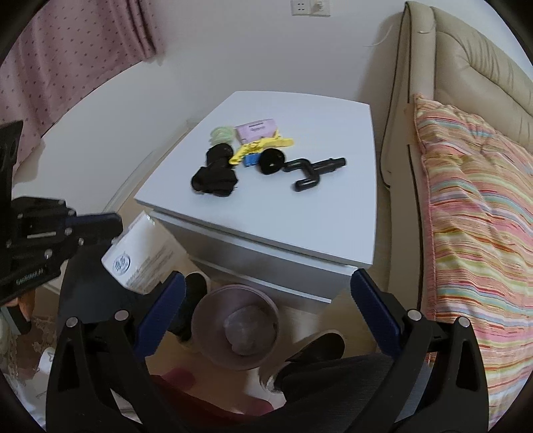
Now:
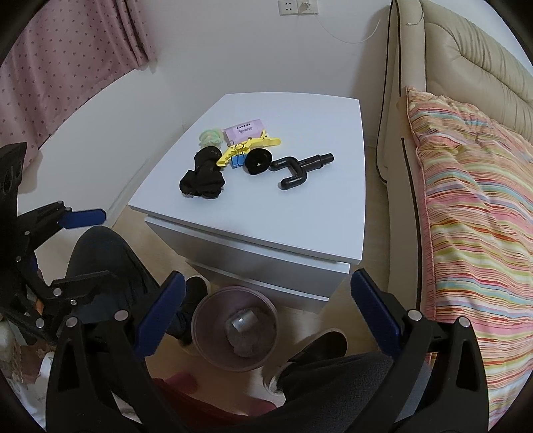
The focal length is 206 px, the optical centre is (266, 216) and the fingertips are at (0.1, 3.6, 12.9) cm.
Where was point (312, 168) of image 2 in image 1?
[325, 171]
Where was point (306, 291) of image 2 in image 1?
[309, 292]
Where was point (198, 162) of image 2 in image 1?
[211, 158]
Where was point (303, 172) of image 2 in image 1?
[316, 175]
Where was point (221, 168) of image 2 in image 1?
[233, 166]
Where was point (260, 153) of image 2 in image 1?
[273, 153]
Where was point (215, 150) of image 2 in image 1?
[228, 147]
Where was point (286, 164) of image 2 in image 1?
[299, 166]
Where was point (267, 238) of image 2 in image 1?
[276, 238]
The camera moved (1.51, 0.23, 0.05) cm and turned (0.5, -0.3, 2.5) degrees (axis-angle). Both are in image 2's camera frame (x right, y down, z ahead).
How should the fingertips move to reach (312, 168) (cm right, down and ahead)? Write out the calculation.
Same point in image 1: (325, 171)
Lens distortion: too large to triangulate
Estimated depth: about 25.9 cm
Right of the camera: about 6.0 cm
Down from the camera: about -6.3 cm
Offset = (right, down, depth) - fingertips = (6.0, -6.3, 25.9) - (0.1, 3.6, 12.9) = (5.9, -9.9, 13.0) cm
If I closed now, would that point be between the fingertips? no
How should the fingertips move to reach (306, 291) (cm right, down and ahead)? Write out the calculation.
Same point in image 1: (309, 292)
Lens distortion: small
Corrected for the turn = (309, 292) rotated by (-0.5, 0.3, -2.5) degrees = (314, 292)
Disparity in x = 314 - 306 = 8 px, too small to triangulate
Estimated depth: about 35.4 cm
Right of the camera: about 7.4 cm
Down from the camera: about 13.7 cm
Offset = (right, down, depth) - fingertips = (7.4, 13.7, 35.4) - (0.1, 3.6, 12.9) = (7.3, 10.1, 22.5) cm
If I closed now, would that point be between the fingertips? no
